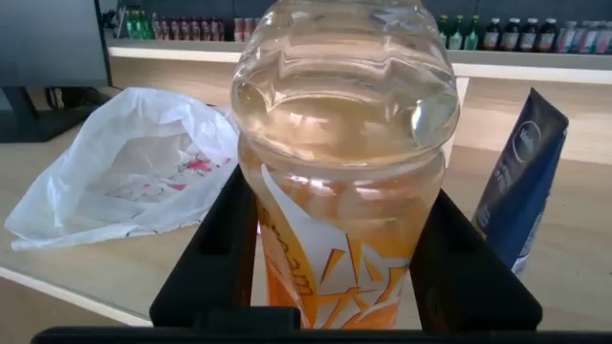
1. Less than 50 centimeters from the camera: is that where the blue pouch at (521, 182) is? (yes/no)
yes
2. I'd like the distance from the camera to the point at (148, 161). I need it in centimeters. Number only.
56.2
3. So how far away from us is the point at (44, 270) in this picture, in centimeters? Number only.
35.9
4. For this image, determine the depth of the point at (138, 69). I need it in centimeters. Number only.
75.7
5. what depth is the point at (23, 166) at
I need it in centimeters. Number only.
57.9
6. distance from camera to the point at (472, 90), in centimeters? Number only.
57.2
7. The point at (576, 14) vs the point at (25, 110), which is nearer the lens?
point at (25, 110)
